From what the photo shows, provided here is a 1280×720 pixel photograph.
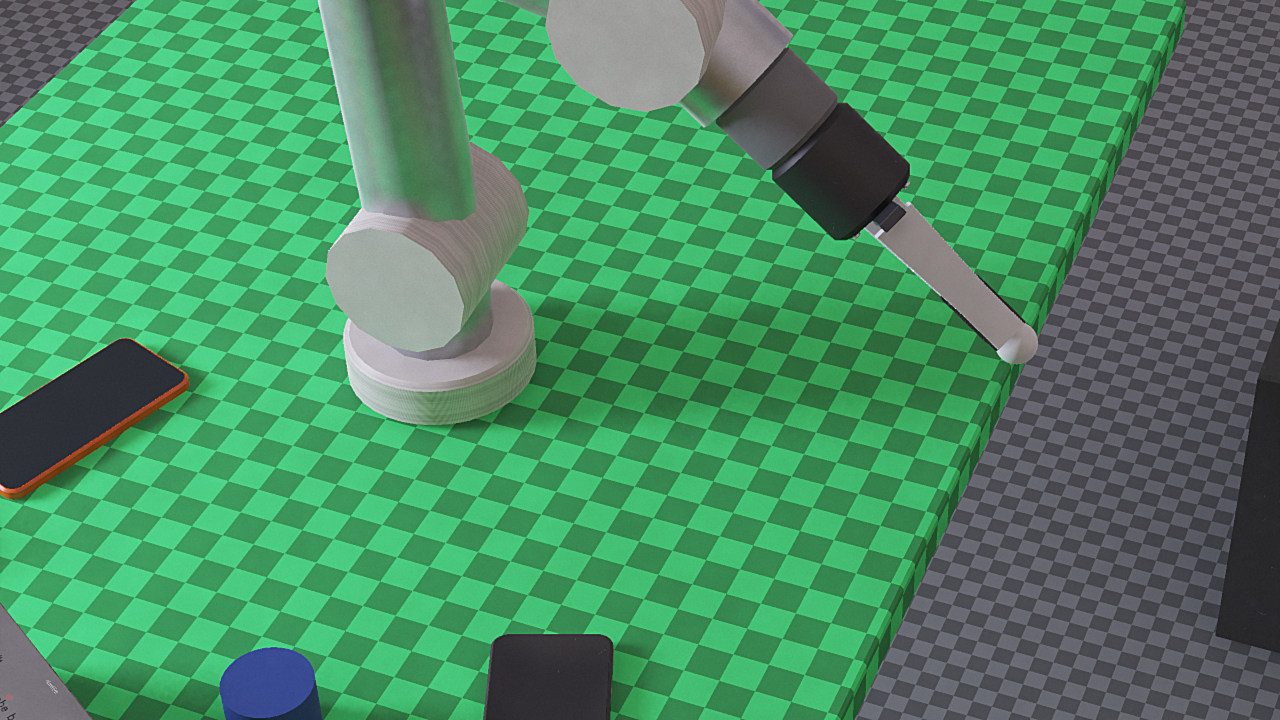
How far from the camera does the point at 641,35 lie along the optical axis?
1317 millimetres

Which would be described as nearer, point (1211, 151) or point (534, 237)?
point (534, 237)

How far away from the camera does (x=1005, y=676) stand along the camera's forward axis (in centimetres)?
251.3

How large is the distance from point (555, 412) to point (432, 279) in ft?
0.435

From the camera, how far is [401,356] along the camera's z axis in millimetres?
1529

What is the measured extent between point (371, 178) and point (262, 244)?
254mm

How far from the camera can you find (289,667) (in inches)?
52.09

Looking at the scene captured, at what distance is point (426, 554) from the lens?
1.445 m

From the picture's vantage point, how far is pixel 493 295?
157.2cm

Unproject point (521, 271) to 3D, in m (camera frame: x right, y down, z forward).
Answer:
(-0.079, -0.059, 1.647)

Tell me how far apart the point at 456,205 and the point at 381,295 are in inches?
2.86

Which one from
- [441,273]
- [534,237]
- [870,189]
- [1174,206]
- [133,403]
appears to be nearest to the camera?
[870,189]

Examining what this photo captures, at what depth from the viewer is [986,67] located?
5.946ft

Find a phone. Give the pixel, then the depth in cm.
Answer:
(82, 413), 154.0 cm

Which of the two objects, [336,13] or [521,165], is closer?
[336,13]

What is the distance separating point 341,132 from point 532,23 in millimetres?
191

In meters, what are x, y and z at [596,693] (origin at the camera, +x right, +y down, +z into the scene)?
(-0.024, 0.181, 1.346)

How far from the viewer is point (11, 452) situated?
1.514m
